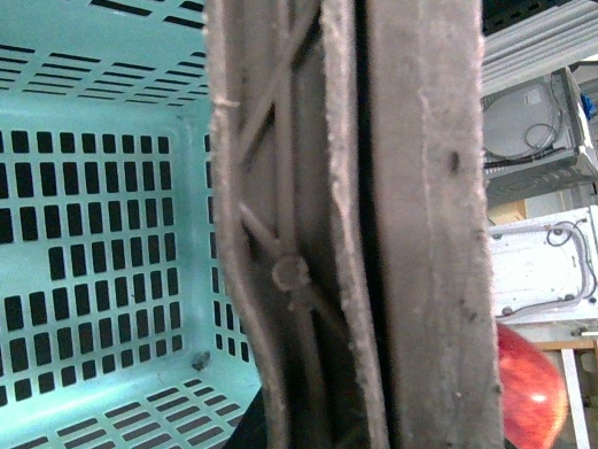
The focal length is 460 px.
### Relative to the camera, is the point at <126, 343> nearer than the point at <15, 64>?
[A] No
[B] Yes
[A]

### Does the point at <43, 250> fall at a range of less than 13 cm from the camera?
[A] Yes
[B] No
[B]

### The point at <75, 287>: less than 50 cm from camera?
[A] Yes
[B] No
[A]

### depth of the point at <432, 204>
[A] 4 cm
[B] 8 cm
[B]

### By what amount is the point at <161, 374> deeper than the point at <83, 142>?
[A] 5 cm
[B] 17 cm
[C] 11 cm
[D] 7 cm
[A]

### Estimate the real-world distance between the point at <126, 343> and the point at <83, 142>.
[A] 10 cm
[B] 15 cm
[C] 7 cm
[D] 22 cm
[B]

